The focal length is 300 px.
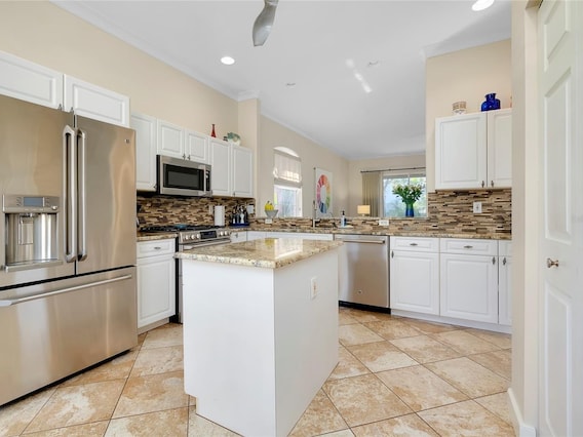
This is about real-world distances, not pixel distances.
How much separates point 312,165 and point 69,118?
17.4 ft

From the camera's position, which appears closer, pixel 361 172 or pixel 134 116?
pixel 134 116

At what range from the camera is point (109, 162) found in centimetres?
215

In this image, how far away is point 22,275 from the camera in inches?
66.8

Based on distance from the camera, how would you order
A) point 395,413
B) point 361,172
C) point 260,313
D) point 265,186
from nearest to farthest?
1. point 260,313
2. point 395,413
3. point 265,186
4. point 361,172

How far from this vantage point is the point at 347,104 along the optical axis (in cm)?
482

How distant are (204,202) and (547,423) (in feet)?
12.1

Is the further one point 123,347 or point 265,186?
point 265,186

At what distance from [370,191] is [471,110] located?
5.43 metres

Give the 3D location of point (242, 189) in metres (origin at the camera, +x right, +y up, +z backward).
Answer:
(-0.70, 0.42, -4.23)

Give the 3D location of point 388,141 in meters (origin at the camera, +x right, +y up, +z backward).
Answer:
(2.27, 1.82, -7.12)

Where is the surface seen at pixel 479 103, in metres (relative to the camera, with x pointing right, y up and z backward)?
(1.97, 1.21, -3.21)

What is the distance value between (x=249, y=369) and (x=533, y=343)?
4.39ft

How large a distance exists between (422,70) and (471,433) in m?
3.70

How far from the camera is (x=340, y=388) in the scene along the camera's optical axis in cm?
192

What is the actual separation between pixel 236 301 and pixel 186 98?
307 cm

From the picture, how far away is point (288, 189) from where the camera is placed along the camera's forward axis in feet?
19.3

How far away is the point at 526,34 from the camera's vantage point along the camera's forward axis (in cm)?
145

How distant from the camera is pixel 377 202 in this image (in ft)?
28.0

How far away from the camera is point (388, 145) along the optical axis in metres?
7.50

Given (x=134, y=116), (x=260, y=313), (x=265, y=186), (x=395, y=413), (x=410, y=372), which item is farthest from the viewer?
(x=265, y=186)

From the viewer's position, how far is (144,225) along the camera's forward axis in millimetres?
3192
